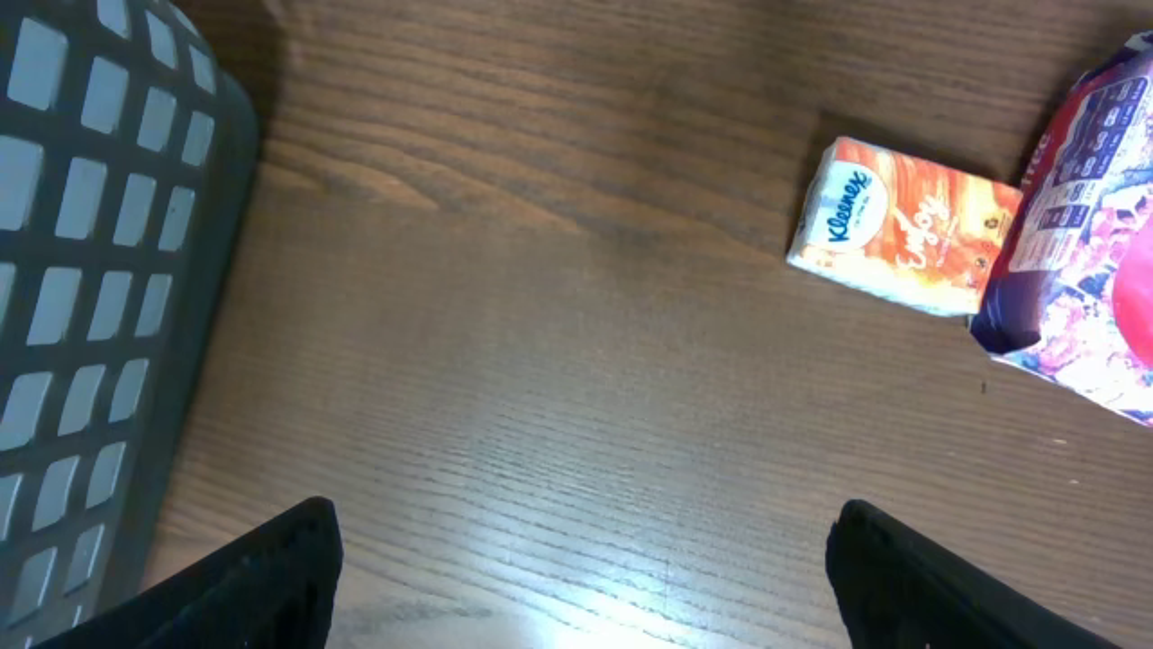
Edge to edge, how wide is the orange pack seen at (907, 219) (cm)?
7.6

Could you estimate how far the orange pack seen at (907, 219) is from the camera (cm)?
22.9

